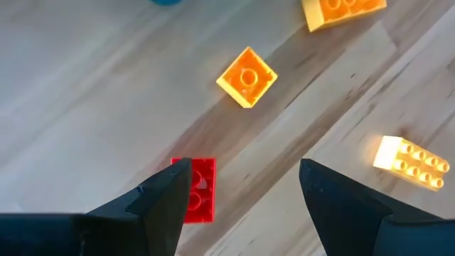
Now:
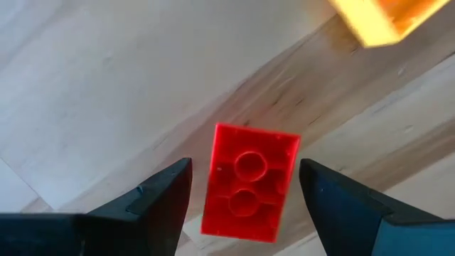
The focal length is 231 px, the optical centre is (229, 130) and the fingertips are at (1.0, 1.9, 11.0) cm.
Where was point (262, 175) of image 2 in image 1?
[199, 183]
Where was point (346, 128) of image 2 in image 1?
[245, 151]
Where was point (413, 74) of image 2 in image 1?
[271, 118]
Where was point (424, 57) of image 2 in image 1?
[274, 109]
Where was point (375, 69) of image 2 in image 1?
[253, 117]
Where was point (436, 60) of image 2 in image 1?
[281, 110]
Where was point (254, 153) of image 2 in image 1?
[194, 171]
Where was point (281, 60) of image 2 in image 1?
[203, 118]
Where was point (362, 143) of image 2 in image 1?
[255, 158]
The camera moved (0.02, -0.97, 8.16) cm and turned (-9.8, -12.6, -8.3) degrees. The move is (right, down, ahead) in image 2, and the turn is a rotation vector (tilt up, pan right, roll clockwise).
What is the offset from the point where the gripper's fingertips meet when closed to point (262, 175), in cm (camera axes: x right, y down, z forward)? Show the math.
Match in image 1: (199, 183)
Lens distortion: small
Without the rotation = (199, 183) rotated by (9.8, 12.6, 8.3) degrees = (246, 141)
Parallax in y = 141 - 175 = -34 px
Pixels from centre = 141 - 130 = 11 px
Depth = (focal length * move down - pixels from centre * move ahead) / parallax = (231 * (-0.97) - 11 * 8.16) / (-34) = (-224.07 - 89.76) / (-34) = -313.83 / (-34) = 9.2 cm
Right of the camera = (x - centre x) * depth / focal length = (262 - 229) * 9.2 / 231 = 1.3 cm
Down from the camera = (y - centre y) * depth / focal length = (175 - 130) * 9.2 / 231 = 1.8 cm
From the fingertips = (right, down, depth) - fingertips = (1.3, 1.8, 9.2) - (1.0, 1.9, 11.0) = (0.3, -0.1, -1.8) cm
If I closed now, would that point be between the fingertips? yes
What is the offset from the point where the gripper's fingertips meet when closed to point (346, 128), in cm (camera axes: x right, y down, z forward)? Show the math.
Match in image 1: (245, 151)
Lens distortion: small
Without the rotation = (245, 151) rotated by (9.8, 12.6, 8.3) degrees = (297, 117)
Parallax in x = 297 - 346 = -49 px
Pixels from centre = 297 - 229 = 68 px
Depth = (focal length * move right - pixels from centre * move ahead) / parallax = (231 * 0.02 - 68 * 8.16) / (-49) = (4.62 - 554.88) / (-49) = -550.26 / (-49) = 11.2 cm
Right of the camera = (x - centre x) * depth / focal length = (346 - 229) * 11.2 / 231 = 5.7 cm
Down from the camera = (y - centre y) * depth / focal length = (128 - 130) * 11.2 / 231 = -0.1 cm
From the fingertips = (right, down, depth) - fingertips = (5.7, -0.1, 11.2) - (1.0, 1.9, 11.0) = (4.7, -2.0, 0.2) cm
If I closed now, would that point be between the fingertips? maybe
